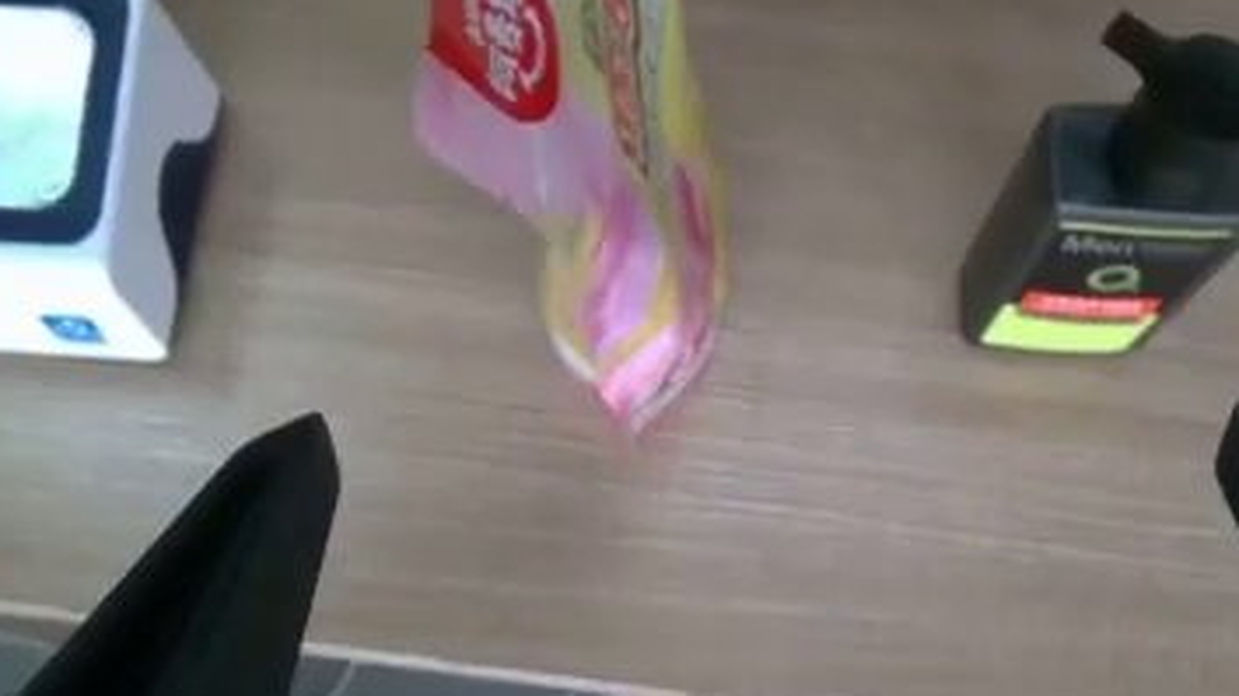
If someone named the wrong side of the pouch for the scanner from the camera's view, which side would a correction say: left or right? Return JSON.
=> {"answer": "left"}
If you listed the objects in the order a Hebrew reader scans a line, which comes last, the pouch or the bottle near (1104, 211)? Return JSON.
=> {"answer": "the pouch"}
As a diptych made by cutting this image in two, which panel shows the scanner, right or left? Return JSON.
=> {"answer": "left"}
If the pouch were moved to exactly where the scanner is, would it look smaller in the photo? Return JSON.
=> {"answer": "yes"}
